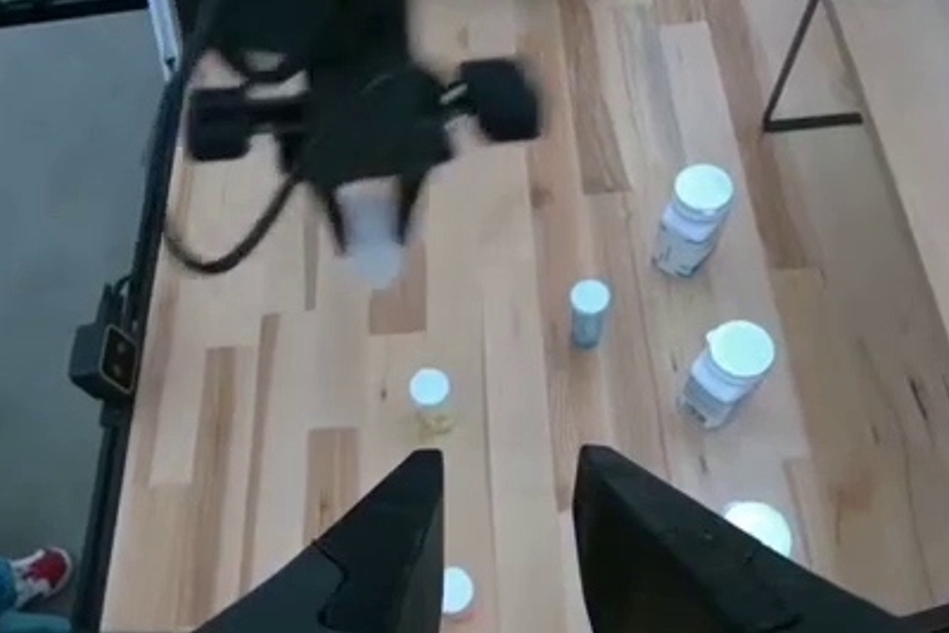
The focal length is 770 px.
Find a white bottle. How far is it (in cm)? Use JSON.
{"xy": [701, 202], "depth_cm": 52.5}
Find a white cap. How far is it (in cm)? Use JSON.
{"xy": [432, 382], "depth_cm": 51.5}
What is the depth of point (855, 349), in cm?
55.4
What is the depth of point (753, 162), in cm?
63.5
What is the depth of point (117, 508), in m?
0.569
